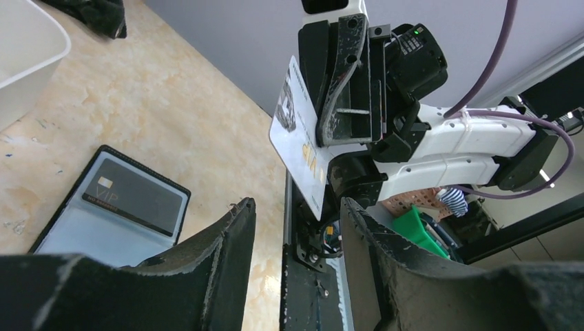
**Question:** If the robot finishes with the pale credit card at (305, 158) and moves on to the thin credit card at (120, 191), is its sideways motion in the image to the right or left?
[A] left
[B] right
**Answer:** A

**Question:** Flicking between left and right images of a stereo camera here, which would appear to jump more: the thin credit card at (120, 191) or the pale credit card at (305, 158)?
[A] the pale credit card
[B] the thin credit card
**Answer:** A

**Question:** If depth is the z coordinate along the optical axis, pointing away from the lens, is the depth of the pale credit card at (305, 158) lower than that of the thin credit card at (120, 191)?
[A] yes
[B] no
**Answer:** A

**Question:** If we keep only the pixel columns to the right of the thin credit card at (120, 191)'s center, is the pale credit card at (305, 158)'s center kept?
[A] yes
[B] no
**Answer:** A

